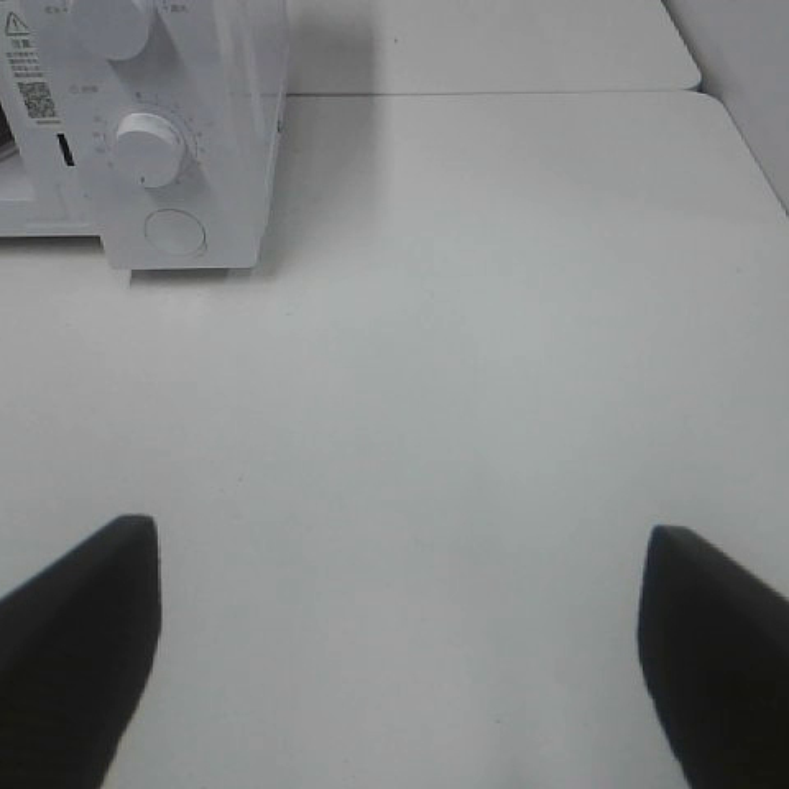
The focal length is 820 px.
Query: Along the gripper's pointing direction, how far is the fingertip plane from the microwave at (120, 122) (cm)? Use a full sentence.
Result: The remaining forward travel before the fingers are even with the microwave at (120, 122) is 35.9 centimetres.
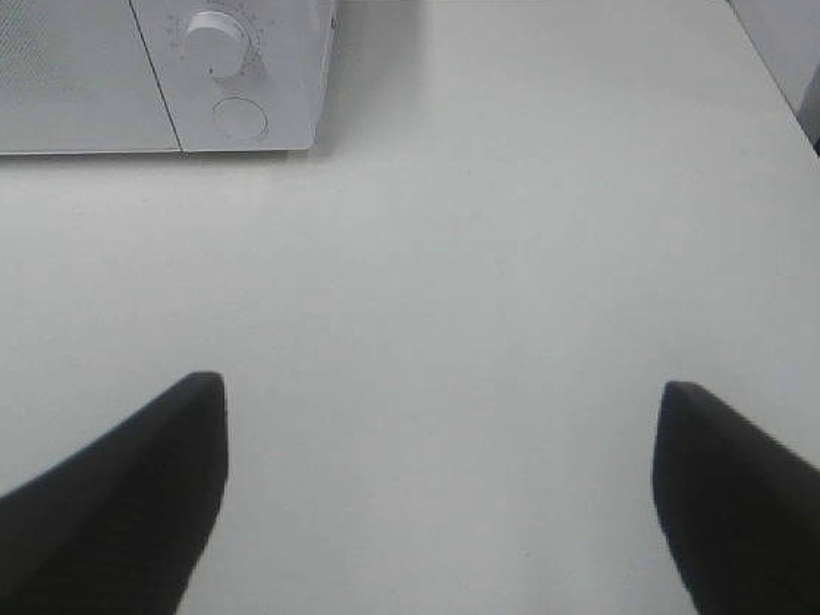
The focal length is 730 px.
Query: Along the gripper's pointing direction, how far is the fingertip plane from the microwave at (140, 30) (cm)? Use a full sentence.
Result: The remaining forward travel before the fingers are even with the microwave at (140, 30) is 36.3 centimetres.
